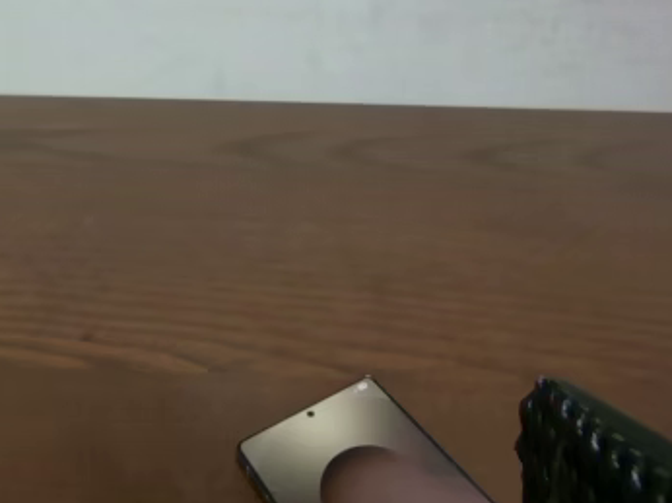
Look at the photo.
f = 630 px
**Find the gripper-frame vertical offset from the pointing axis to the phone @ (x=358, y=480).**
14.8cm down

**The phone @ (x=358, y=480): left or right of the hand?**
right

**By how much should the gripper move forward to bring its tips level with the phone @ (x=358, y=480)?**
about 10.9cm

